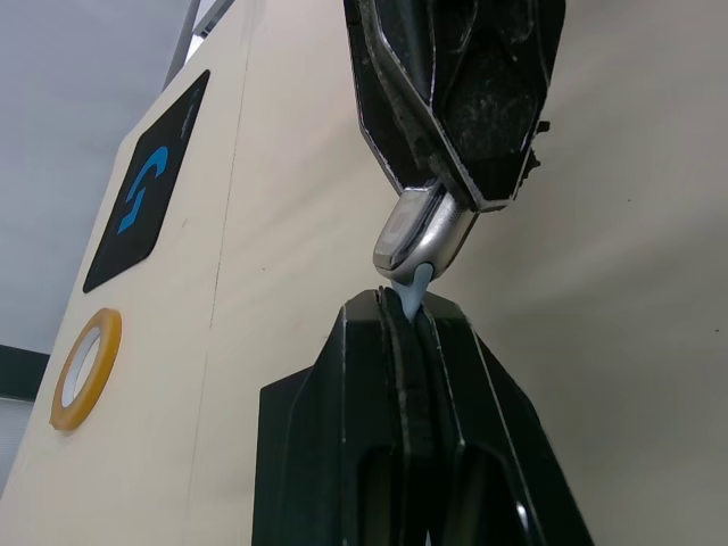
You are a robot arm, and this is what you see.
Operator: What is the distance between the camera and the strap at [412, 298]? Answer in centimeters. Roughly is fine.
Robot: 7 centimeters
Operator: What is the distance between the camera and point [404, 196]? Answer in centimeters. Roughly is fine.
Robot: 8 centimeters
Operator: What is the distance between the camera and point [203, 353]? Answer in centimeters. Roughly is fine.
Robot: 29 centimeters
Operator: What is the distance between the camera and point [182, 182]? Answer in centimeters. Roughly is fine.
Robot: 48 centimeters
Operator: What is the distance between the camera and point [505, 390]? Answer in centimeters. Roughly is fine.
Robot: 6 centimeters
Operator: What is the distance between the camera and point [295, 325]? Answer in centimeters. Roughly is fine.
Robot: 23 centimeters
